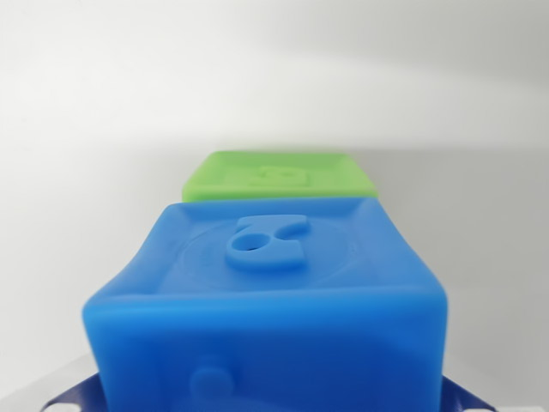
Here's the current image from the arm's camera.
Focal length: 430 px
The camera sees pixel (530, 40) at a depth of 16 centimetres.
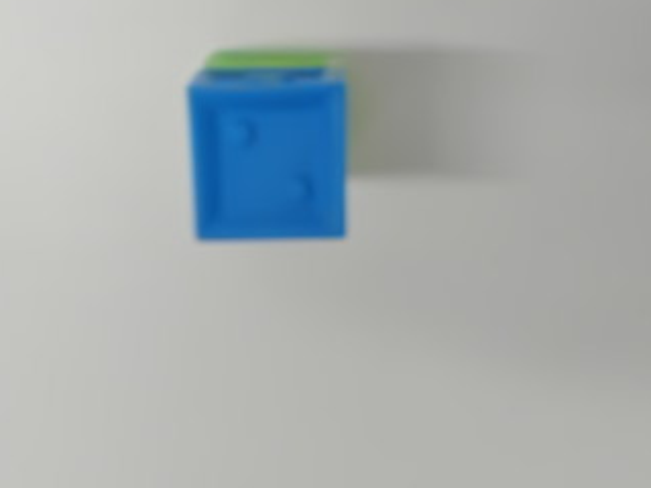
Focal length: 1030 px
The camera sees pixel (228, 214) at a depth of 36 centimetres.
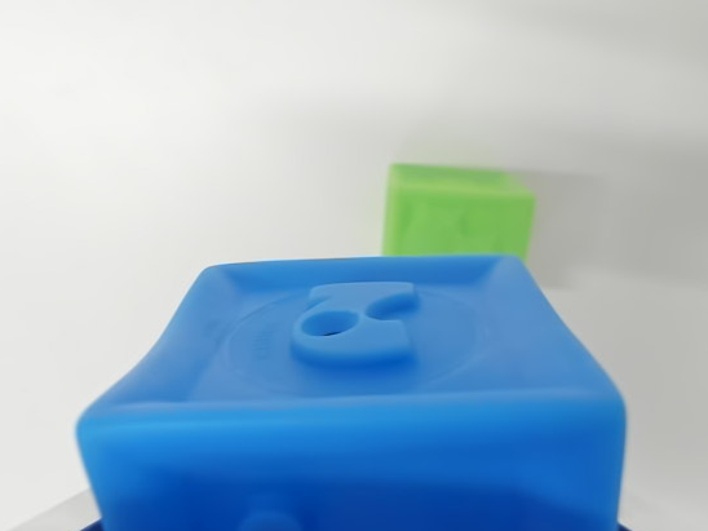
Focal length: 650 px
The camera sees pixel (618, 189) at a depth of 29 centimetres.
